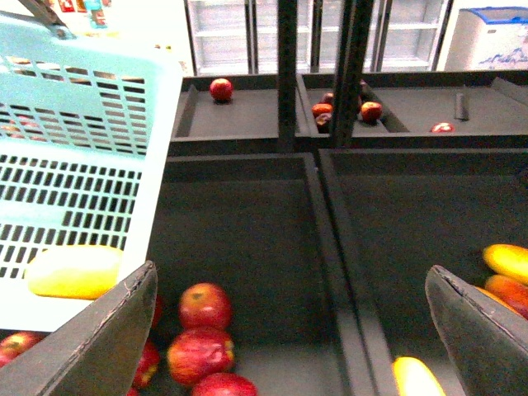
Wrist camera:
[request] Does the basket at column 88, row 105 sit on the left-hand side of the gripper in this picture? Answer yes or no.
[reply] Yes
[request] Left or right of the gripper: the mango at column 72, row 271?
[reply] left
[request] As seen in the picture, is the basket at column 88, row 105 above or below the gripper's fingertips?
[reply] Above
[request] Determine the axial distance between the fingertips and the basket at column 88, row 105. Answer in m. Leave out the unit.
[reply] 0.322
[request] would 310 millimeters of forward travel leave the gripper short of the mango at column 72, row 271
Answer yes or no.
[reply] No
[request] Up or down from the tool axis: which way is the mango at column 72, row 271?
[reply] down
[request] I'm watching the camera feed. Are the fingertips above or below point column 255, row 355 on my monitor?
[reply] Above
